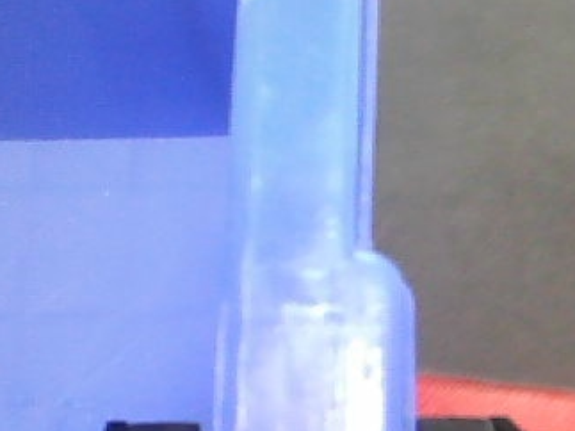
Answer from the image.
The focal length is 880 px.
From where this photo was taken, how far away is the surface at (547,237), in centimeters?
about 49.1 centimeters
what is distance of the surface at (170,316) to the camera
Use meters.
about 0.294 meters
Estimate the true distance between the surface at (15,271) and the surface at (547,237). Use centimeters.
about 30.6 centimeters
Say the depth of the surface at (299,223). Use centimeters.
about 10.5 centimeters
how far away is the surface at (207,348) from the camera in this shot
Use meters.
about 0.294 meters
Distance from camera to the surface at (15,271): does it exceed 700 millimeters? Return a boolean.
false
